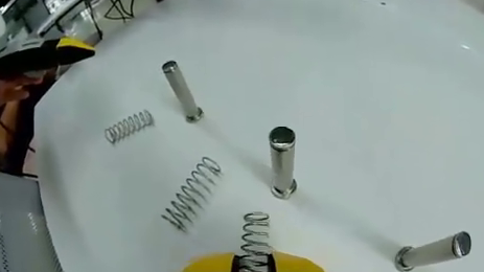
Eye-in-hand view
Query: How long is the thin silver coil spring located at x=192, y=194 please? Round it.
Result: 0.05 m
Query: What's the depth to the thin silver coil spring located at x=192, y=194? Round it.
Result: 0.15 m
